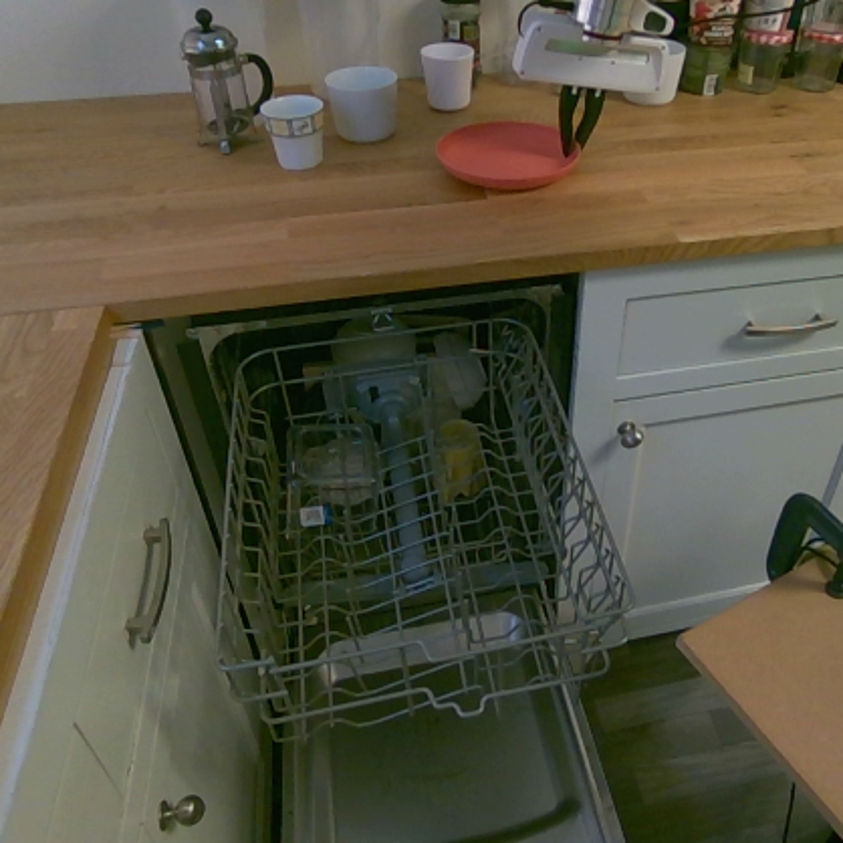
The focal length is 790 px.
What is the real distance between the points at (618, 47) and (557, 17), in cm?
8.7
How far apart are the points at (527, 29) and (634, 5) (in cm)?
13.1
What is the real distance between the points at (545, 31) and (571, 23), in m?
0.034
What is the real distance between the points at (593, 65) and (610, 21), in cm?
6.6
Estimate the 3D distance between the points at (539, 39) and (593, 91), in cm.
10.8
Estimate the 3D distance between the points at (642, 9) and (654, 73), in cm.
9.3
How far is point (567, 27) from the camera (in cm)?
97.4
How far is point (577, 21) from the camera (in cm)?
96.8
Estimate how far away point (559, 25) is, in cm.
97.1
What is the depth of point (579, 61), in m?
1.003
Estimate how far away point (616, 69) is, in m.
1.017
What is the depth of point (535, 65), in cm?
99.6
